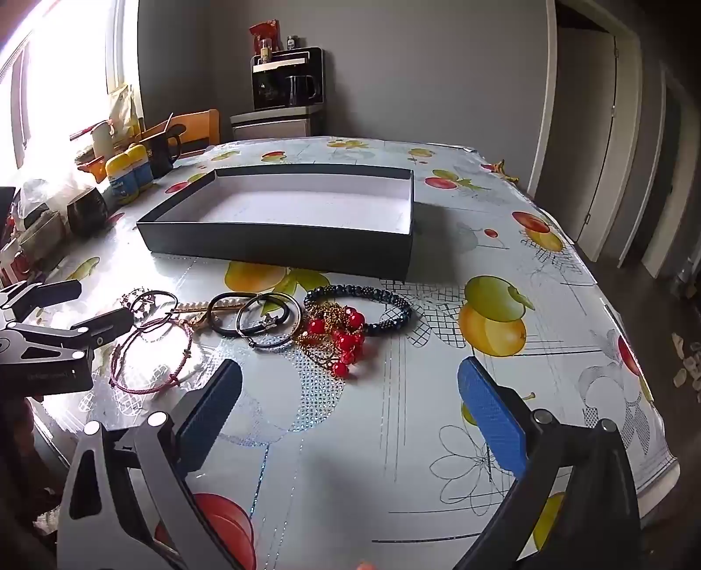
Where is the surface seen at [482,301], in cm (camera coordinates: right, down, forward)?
(10.5, 1.0, 19.2)

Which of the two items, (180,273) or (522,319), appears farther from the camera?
(180,273)

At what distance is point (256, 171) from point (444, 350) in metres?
0.334

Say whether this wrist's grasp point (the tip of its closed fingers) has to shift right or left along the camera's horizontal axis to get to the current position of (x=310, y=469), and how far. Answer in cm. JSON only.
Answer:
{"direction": "left", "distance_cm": 1.9}

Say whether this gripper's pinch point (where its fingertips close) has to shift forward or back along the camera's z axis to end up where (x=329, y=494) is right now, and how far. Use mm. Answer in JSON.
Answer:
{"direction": "back", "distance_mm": 31}

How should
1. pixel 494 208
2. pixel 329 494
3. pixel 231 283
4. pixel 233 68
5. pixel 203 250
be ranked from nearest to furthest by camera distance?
1. pixel 329 494
2. pixel 231 283
3. pixel 203 250
4. pixel 494 208
5. pixel 233 68

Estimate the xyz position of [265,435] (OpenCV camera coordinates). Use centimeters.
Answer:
(-4.2, 7.6, 12.0)

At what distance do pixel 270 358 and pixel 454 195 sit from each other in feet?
1.072

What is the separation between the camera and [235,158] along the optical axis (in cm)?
54.6

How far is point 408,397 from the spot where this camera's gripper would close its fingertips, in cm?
4.1

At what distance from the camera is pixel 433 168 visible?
0.447 m

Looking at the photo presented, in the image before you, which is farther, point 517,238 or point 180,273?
point 517,238

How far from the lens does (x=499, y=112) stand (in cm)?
108.6

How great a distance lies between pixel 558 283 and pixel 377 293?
0.617 ft

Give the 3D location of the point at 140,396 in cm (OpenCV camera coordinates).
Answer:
(-13.6, 7.1, 12.8)

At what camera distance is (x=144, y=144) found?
459mm

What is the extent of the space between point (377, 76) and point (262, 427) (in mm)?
1546

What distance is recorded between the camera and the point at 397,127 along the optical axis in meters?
1.276

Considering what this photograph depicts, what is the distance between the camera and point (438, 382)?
14.3cm

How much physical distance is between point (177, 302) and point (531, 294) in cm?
30.3

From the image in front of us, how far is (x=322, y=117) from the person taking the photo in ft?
3.977

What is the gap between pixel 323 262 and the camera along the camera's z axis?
0.705 feet

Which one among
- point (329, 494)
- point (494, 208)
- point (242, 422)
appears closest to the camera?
point (329, 494)

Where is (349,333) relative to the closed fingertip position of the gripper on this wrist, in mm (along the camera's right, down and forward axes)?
(0, -9, 35)

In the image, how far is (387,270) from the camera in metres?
0.206

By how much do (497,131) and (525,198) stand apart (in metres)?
1.220

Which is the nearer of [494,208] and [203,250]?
[203,250]
